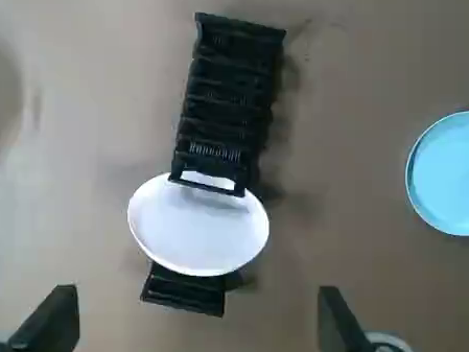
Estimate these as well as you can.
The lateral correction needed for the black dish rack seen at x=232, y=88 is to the right.
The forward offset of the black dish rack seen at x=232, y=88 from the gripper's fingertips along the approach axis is 42.6 cm.
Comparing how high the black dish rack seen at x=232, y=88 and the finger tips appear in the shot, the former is higher.
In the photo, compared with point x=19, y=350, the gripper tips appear higher.
